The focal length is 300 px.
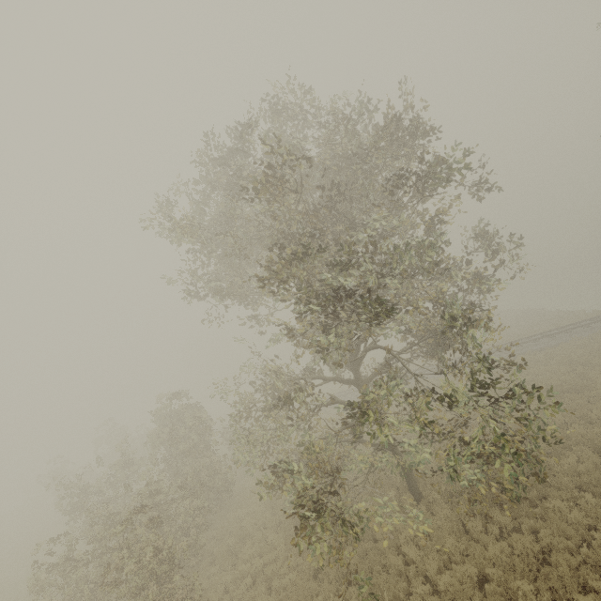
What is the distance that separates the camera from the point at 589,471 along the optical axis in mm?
10273

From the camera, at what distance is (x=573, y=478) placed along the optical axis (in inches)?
398

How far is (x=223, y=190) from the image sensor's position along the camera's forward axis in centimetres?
1174

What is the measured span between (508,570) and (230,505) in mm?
15042

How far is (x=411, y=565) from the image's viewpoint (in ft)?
30.7

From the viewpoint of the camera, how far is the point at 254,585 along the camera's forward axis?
11336 mm

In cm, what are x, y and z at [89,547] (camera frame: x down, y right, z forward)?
(1566, -1340, 1909)

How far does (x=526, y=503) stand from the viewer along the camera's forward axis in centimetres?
985

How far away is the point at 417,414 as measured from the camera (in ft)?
21.1

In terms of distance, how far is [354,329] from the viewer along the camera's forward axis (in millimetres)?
9234

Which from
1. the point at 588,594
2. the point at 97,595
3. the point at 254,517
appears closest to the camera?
the point at 588,594

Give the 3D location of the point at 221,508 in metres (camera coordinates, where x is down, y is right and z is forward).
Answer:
(12.74, -4.86, 18.41)

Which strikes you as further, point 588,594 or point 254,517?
point 254,517

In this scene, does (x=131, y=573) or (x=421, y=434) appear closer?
(x=421, y=434)

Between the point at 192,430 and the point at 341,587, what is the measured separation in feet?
39.8

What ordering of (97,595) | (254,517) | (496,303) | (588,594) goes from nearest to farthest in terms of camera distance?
(588,594), (97,595), (254,517), (496,303)

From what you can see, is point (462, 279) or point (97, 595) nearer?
point (462, 279)

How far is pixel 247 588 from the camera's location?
11484 mm
